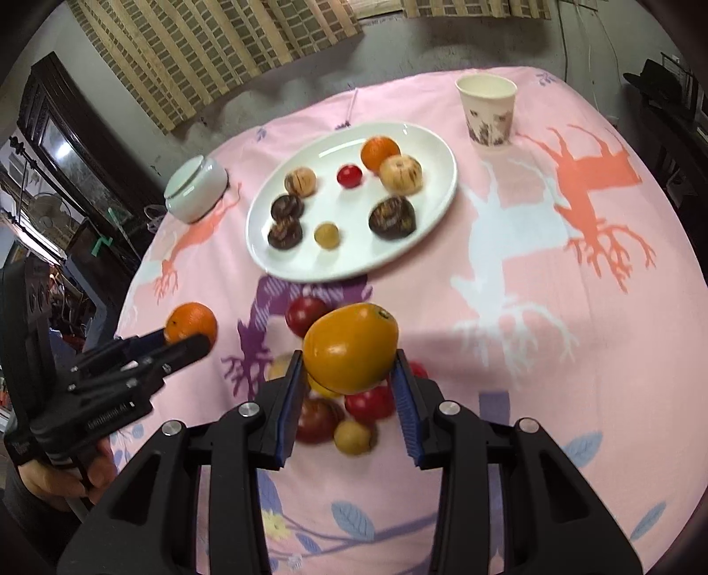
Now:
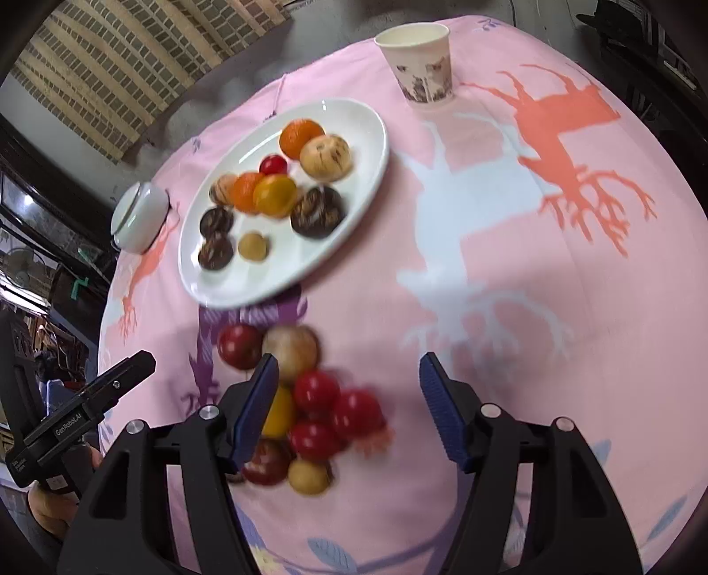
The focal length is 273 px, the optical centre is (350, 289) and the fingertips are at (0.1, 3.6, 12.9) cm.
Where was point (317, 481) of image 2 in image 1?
[363, 440]
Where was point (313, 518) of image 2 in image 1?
[343, 481]
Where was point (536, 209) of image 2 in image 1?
[562, 247]
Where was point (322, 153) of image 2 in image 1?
[402, 171]
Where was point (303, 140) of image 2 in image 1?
[383, 155]
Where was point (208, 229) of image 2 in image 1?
[280, 212]
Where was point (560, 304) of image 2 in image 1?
[571, 320]
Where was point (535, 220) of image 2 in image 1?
[560, 255]
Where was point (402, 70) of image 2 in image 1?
[473, 114]
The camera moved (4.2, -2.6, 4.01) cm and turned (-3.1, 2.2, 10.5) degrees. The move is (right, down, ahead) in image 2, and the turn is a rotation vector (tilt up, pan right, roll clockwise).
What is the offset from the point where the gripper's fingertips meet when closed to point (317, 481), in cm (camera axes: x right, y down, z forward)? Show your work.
Same point in image 1: (363, 440)
Lens distortion: too large to triangulate
Depth by eye: about 14.1 cm
Right of the camera: about -2.1 cm
Down from the camera: about 12.2 cm
From the fingertips = (right, down, depth) - fingertips = (-2.1, 12.2, 14.1) - (0.1, 3.6, 12.9) = (-2.2, 8.6, 1.2) cm
Between the fingers? no
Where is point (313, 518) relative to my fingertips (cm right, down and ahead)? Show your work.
Same point in image 1: (343, 481)
Lens distortion: too large to triangulate
Depth by eye: about 14.7 cm
Right of the camera: about -2.8 cm
Down from the camera: about 16.9 cm
From the fingertips = (right, down, depth) - fingertips = (-2.8, 16.9, 14.7) - (0.1, 3.6, 12.9) = (-2.9, 13.3, 1.8) cm
Between the fingers? no
